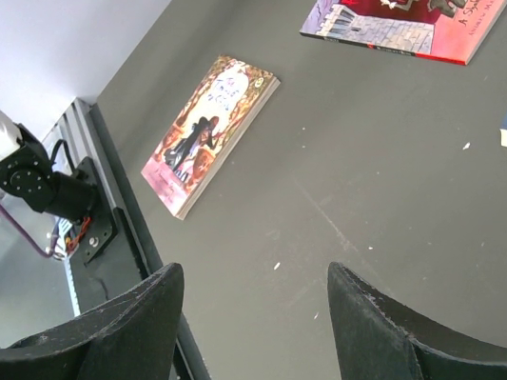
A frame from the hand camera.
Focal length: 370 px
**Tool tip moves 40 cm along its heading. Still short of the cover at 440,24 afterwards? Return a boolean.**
False

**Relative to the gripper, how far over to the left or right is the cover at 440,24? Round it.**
Right 16 cm.

